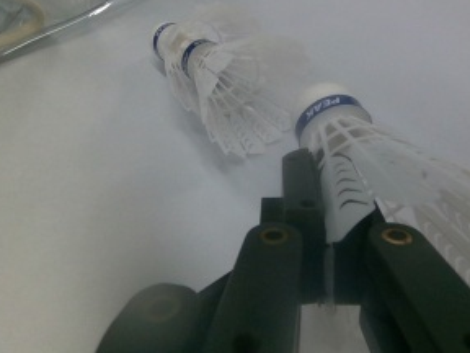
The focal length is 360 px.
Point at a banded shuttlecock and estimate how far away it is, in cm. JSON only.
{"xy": [226, 95], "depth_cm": 21.6}
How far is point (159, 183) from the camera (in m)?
0.185
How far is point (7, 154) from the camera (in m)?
0.206
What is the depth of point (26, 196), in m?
0.188
